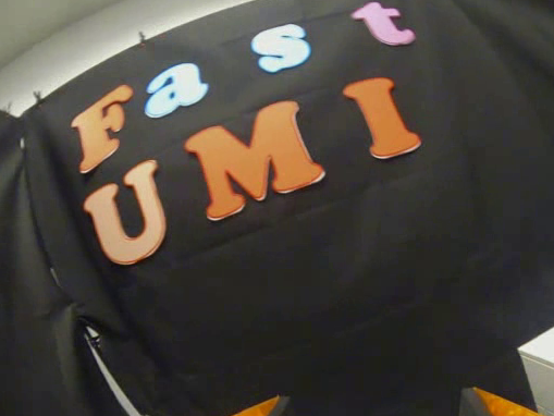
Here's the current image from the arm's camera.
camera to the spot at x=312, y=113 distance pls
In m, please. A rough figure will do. 1.03 metres
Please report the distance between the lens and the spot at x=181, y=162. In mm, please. 1056 millimetres
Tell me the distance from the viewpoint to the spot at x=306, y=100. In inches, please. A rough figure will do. 41 inches
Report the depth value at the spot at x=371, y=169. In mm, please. 997 millimetres
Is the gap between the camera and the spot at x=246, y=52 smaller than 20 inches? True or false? False
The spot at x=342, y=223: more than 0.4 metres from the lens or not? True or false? True
